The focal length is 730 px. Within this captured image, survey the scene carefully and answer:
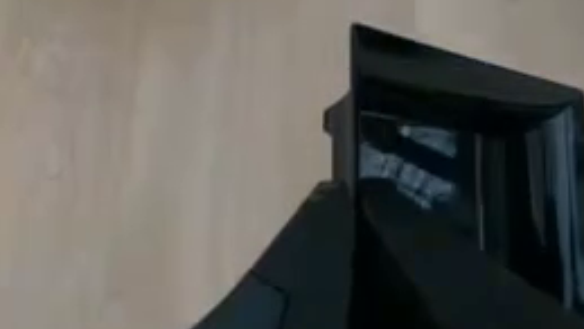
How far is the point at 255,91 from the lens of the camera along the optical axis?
0.702 ft

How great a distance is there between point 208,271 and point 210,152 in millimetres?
35

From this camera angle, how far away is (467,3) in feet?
0.781

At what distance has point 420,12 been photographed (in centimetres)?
23.5

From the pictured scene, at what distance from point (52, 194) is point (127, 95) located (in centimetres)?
3.6

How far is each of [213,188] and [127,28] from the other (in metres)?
0.064

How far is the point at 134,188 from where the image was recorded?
0.640 ft

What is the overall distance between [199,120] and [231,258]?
4.3cm

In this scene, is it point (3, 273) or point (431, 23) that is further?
point (431, 23)

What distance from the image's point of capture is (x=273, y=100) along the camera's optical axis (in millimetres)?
212

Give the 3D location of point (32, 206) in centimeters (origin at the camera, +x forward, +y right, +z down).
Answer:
(19.1, -6.8, 1.1)

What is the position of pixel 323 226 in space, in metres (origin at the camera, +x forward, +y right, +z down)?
(0.089, 0.004, 0.007)

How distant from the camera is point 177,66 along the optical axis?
0.713 ft

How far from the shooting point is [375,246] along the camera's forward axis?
3.45 inches

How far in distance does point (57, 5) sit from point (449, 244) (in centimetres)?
18.2

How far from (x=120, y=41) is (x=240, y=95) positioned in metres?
0.043

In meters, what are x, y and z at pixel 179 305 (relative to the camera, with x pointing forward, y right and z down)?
(0.179, -0.027, 0.033)

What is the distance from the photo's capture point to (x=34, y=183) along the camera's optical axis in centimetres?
19.4

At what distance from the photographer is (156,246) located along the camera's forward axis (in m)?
0.186
